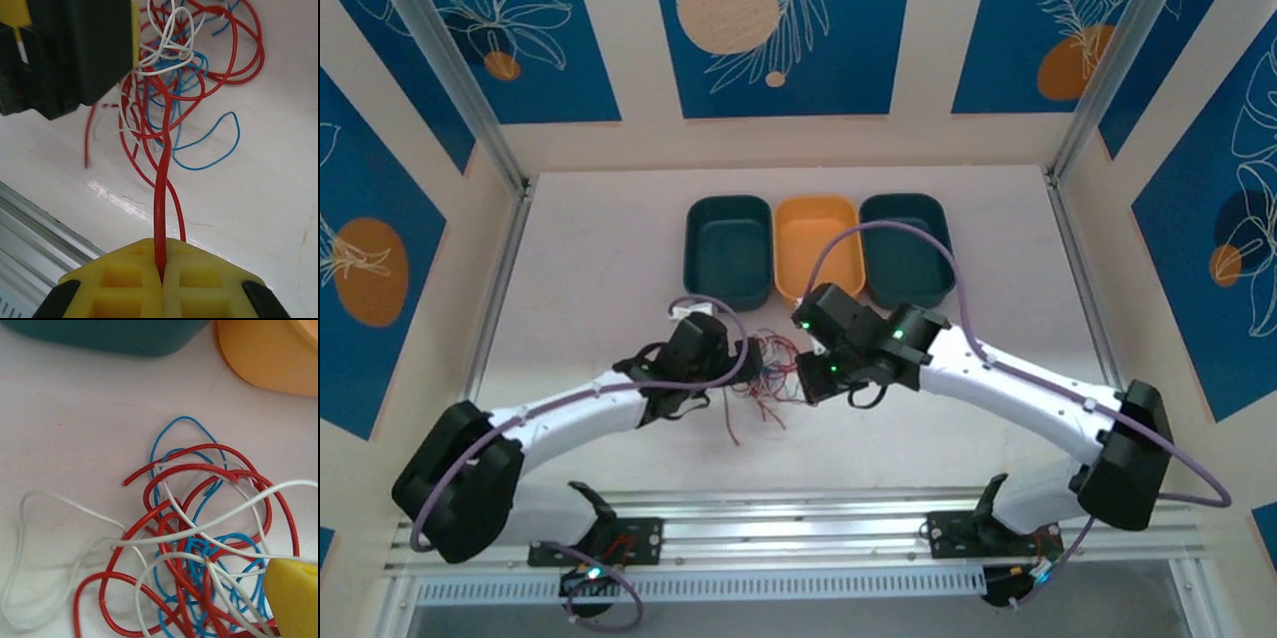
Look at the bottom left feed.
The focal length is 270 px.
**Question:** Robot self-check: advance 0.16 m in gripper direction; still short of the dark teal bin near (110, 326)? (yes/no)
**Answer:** no

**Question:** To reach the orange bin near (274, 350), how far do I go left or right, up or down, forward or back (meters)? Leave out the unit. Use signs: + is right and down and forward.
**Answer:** 0.092, -0.069, 0.115

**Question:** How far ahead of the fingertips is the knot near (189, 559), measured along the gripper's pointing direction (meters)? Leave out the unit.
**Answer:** 0.042

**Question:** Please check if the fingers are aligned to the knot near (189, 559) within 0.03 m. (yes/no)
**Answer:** no

